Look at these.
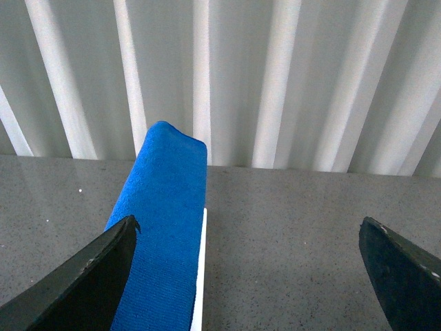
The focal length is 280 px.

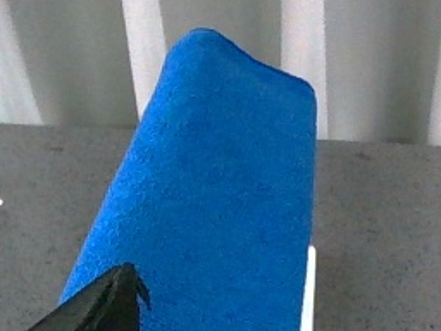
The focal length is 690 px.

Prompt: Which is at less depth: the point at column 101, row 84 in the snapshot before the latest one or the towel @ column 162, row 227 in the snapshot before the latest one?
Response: The towel @ column 162, row 227 in the snapshot before the latest one.

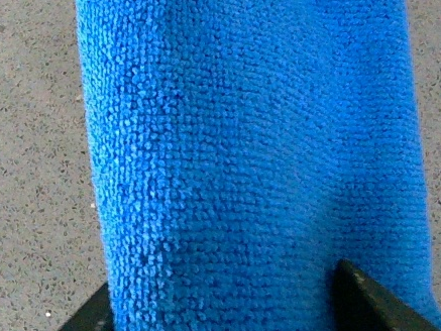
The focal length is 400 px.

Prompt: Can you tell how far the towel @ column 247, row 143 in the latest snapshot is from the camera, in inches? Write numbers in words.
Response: Three inches.

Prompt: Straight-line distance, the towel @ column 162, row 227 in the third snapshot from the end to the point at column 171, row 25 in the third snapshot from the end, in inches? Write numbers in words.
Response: Seventeen inches.

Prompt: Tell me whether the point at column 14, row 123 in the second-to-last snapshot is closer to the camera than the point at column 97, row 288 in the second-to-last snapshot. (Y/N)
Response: N.

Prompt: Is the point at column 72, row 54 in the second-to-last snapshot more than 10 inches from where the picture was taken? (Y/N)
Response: Y.

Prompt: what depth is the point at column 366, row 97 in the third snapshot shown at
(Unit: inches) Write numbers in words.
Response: Five inches.

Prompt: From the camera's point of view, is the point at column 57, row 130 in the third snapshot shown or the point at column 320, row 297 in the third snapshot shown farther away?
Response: The point at column 57, row 130 in the third snapshot shown.

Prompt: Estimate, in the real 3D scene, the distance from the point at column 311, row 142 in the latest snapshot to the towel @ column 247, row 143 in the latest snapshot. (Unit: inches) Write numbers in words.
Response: One inch.

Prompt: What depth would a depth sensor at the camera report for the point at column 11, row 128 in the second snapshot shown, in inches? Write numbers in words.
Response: Twenty-eight inches.

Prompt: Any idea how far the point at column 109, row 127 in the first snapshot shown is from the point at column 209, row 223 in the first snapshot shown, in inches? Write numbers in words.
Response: Fourteen inches.

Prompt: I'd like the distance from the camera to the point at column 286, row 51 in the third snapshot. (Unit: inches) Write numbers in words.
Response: Four inches.

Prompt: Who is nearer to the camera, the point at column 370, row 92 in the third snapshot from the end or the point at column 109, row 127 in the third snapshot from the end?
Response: The point at column 370, row 92 in the third snapshot from the end.

